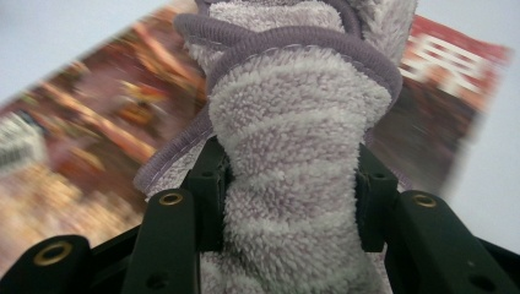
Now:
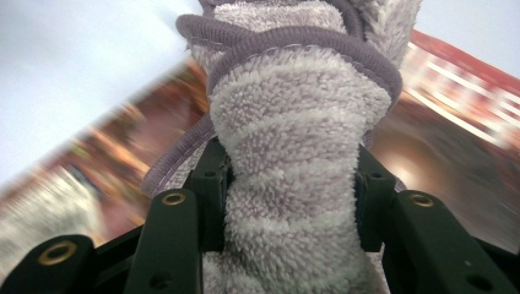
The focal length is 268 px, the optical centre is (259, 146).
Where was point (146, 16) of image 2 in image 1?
out of view
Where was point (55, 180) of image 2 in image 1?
[6, 122]
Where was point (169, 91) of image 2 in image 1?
[114, 49]
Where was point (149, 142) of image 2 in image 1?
[92, 90]
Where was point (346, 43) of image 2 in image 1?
moved
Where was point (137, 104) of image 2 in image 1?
[83, 60]
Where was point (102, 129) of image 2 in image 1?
[50, 81]
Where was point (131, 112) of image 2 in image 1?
[78, 66]
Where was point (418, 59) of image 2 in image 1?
hidden
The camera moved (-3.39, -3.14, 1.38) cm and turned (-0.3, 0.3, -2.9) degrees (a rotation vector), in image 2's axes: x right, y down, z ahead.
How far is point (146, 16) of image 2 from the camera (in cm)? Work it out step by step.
Match in image 1: out of view, so can't triangulate
Depth by eye ≈ 16.3 cm
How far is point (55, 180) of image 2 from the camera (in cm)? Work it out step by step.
Match in image 1: (6, 122)
Lens distortion: small
Without the rotation = (6, 122) rotated by (0.3, -0.3, 2.9) degrees = (5, 108)
Disparity in y = 108 - 180 = -72 px
Pixels from centre = 108 - 146 = -38 px
Depth = (focal length * move down - pixels from centre * move ahead) / disparity = (268 * (-3.14) - (-38) * 1.38) / (-72) = (-841.52 - (-52.44)) / (-72) = -789.08 / (-72) = 11.0 cm
